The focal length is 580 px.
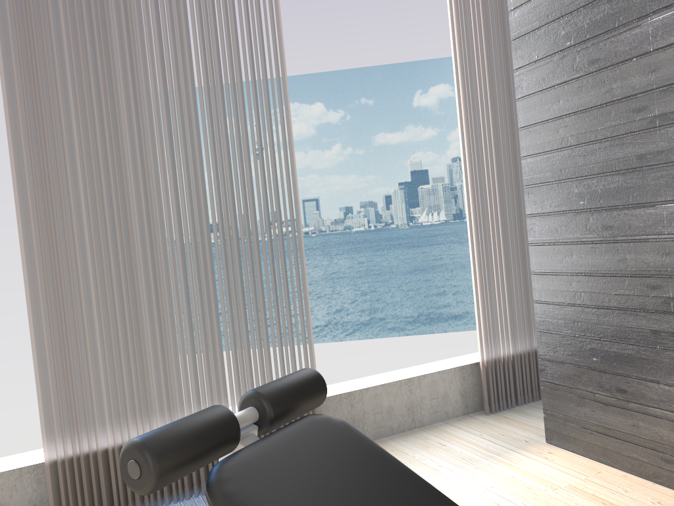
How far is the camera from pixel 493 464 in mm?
2414

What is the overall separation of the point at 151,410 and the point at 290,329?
25.7 inches

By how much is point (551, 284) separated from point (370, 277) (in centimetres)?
2943

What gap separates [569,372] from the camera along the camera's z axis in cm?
243

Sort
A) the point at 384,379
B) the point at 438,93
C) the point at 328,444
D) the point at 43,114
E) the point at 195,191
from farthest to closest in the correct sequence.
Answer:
the point at 438,93 → the point at 384,379 → the point at 195,191 → the point at 43,114 → the point at 328,444

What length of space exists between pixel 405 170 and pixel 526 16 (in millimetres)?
29385

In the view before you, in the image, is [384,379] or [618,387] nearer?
[618,387]

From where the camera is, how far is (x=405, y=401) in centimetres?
291

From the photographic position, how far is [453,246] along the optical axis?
31.5m

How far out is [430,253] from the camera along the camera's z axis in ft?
104

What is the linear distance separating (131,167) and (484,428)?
201 centimetres

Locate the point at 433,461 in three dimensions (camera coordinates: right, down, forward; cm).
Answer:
(41, 90, 251)

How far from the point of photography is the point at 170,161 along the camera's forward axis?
92.5 inches

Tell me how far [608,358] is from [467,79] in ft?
5.07

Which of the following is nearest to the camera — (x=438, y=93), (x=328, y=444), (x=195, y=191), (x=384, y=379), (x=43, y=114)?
(x=328, y=444)

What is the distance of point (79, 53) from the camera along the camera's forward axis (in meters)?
2.21

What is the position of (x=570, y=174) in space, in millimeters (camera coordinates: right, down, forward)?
(929, -310, 2318)

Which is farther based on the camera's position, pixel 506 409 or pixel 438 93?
pixel 438 93

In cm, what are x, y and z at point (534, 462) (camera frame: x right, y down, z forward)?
(81, 86, 239)

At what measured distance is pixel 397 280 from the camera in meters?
31.7

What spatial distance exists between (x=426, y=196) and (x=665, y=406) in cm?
2985

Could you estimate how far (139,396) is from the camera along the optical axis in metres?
2.29

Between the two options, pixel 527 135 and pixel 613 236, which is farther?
pixel 527 135
